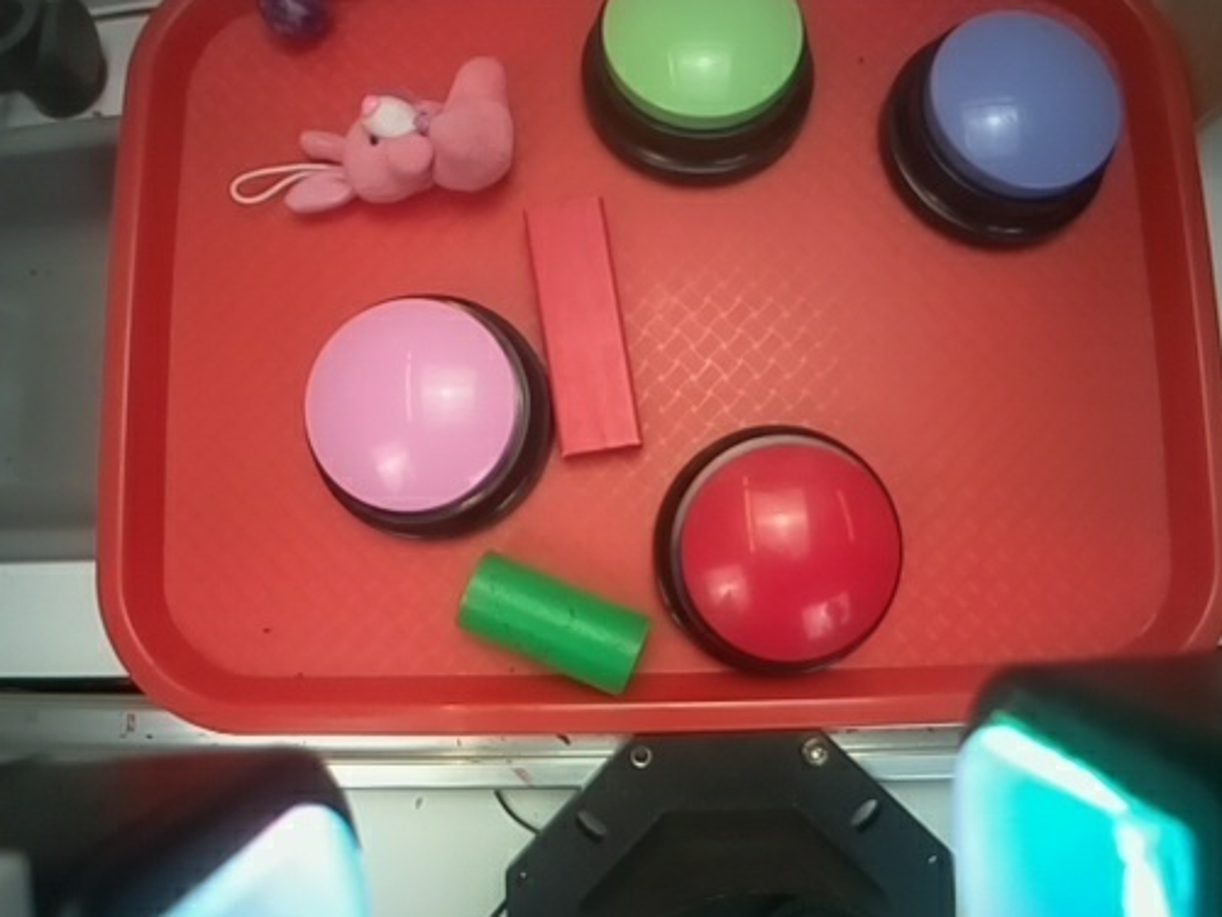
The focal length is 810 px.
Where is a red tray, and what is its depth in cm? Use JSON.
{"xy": [1032, 397], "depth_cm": 30.1}
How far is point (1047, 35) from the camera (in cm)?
27.6
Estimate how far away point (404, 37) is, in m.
0.305
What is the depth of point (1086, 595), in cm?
29.6
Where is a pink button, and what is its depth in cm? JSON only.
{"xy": [414, 412], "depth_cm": 26.2}
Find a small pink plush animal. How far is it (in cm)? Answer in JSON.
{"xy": [406, 147], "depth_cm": 26.8}
